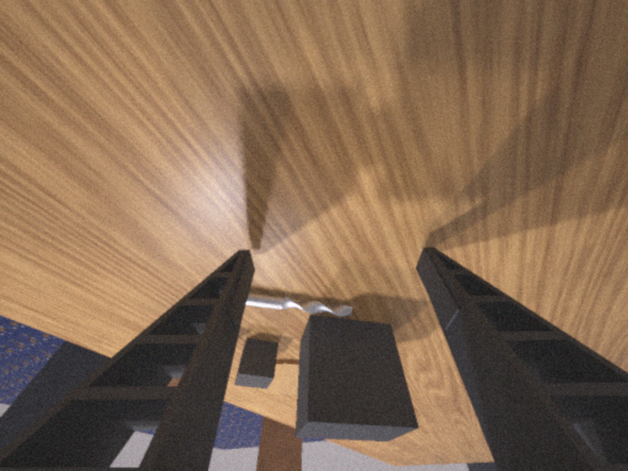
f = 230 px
<question>How distant is the cube at pixel 256,363 from the point at 58,233 (centimeters)? Just the number.</question>
<answer>14.2</answer>
<question>How distant is the block at pixel 351,383 from the point at 21,350 (centimeters)? Just the number.</question>
<answer>275.7</answer>
<question>How distant is the point at 177,171 from the point at 559,182 (centimeters)? Just the number.</question>
<answer>15.8</answer>
<question>How distant is the point at 353,164 from the point at 340,304 (centimeters)? Just the number.</question>
<answer>9.6</answer>
<question>What's the depth to the point at 58,233 (centimeters)? Just the number.</question>
<answer>11.4</answer>
<question>What distance is the block at pixel 351,383 from the camera at (centimeters)? Just the number.</question>
<answer>13.3</answer>
